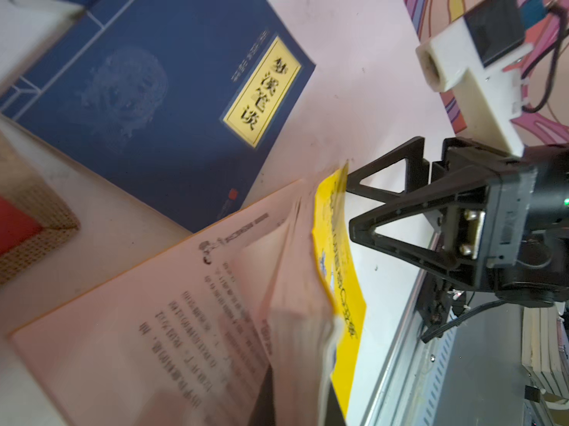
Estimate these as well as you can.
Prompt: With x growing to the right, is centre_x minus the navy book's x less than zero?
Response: no

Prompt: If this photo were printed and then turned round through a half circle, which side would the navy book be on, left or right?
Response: right

